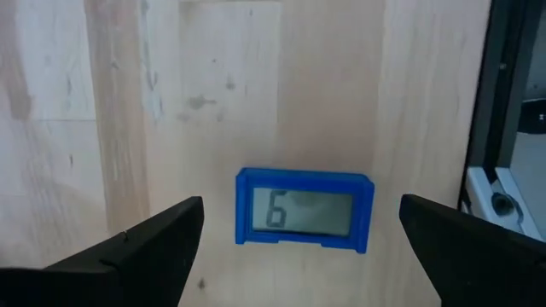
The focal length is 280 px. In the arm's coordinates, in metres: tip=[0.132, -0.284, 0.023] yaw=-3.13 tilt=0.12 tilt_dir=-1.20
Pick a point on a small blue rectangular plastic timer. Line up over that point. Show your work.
Small blue rectangular plastic timer: pixel (304, 210)
Going straight down, the gripper lands at: (299, 188)
Offset right in the picture ≈ 0.003 m
Offset up in the picture ≈ -0.011 m
Picture right, in the arm's axes = (cos(yaw), sin(yaw)) = (cos(-3.13), sin(-3.13)) = (-1.000, -0.012)
Picture up, in the arm's axes = (-sin(yaw), cos(yaw)) = (0.012, -1.000)
Move = offset right × picture right + offset up × picture up = 0.003 × (-1.000, -0.012) + (-0.011) × (0.012, -1.000) = (-0.003, 0.011) m
New position = tip + move = (0.132, -0.284) + (-0.003, 0.011) = (0.129, -0.273) m
Length of the move = √((-0.003)² + 0.011²) = 0.011 m
Lined up already (within 0.02 m)? 0.011 < 0.02, so yes
